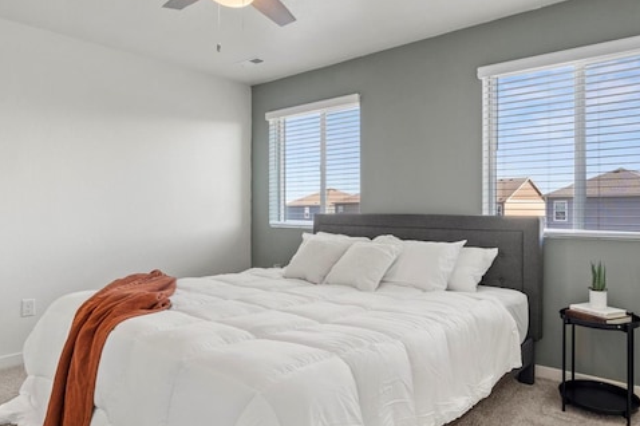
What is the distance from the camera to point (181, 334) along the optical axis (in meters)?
1.92

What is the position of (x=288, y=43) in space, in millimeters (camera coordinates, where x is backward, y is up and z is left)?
(-4049, 1515, 271)

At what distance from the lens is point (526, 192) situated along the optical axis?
10.7 ft

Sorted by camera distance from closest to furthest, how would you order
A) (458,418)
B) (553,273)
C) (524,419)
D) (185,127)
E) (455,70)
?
(458,418) < (524,419) < (553,273) < (455,70) < (185,127)

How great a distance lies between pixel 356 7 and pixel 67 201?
9.56 feet

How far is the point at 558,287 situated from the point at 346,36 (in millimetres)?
2628

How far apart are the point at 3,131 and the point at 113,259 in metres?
1.34

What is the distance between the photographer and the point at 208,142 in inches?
201

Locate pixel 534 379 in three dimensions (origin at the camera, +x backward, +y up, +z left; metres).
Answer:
(-3.05, -1.17, -1.51)

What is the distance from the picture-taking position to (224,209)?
5.27 meters

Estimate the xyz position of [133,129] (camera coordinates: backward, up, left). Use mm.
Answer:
(-4480, 802, 1768)

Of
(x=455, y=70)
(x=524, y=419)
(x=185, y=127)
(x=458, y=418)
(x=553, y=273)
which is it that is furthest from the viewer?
(x=185, y=127)

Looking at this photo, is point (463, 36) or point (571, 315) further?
point (463, 36)

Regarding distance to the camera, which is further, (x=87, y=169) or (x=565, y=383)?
(x=87, y=169)

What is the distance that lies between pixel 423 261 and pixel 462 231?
0.52 metres

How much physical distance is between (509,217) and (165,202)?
3.33 metres

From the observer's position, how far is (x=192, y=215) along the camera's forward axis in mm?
4954

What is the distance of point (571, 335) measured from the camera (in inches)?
118

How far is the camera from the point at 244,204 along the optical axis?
547cm

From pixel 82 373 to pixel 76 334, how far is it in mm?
225

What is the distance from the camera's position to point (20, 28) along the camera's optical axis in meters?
3.80

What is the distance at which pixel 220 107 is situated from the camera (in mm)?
5203

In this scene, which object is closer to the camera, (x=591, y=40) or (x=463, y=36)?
(x=591, y=40)
